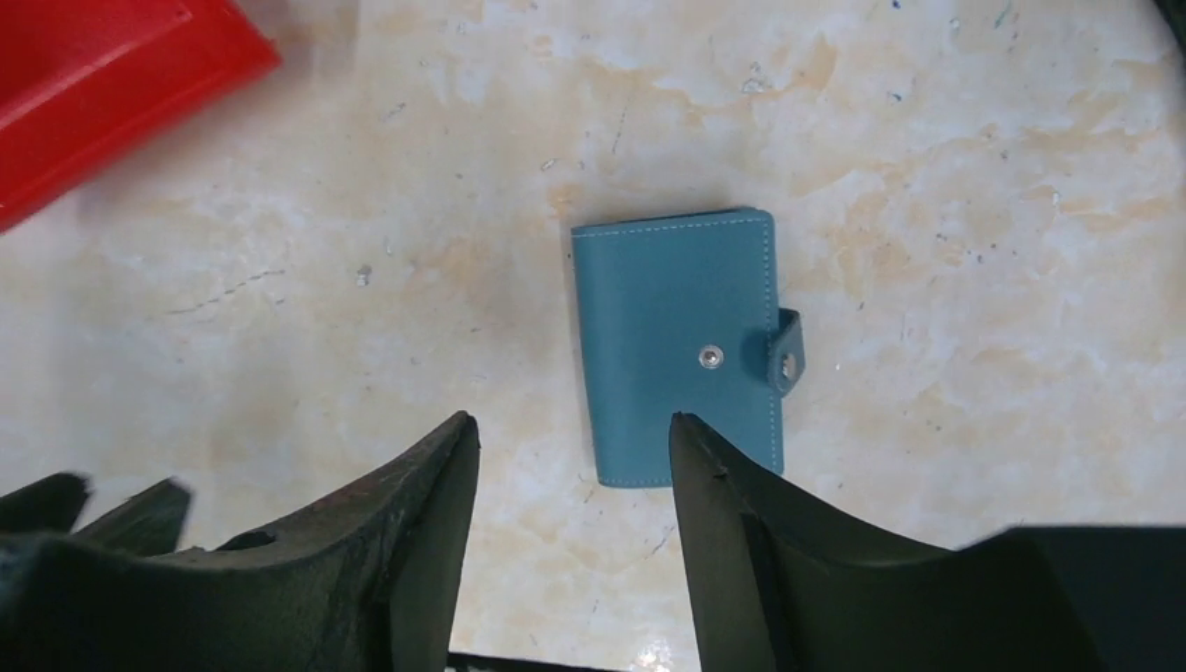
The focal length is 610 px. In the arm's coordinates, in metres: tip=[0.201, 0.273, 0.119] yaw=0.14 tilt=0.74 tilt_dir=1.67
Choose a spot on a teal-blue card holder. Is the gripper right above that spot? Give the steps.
Teal-blue card holder: pixel (690, 335)
Spot straight below the gripper: (573, 357)
Error right in the image ≈ 0.045 m
Error up in the image ≈ 0.012 m
Image right, in the arm's axes = (cos(yaw), sin(yaw)) = (cos(0.14), sin(0.14)) = (0.990, 0.140)
Image up, in the arm's axes = (-sin(yaw), cos(yaw)) = (-0.140, 0.990)
Move = error right * image right + error up * image up = 0.045 * (0.990, 0.140) + 0.012 * (-0.140, 0.990) = (0.043, 0.018) m
Target = tip + move = (0.201, 0.273) + (0.043, 0.018) = (0.244, 0.291) m
Distance to move = sqrt(0.043^2 + 0.018^2) = 0.047 m
Lined up (within 0.02 m)? 0.047 >= 0.02, so no
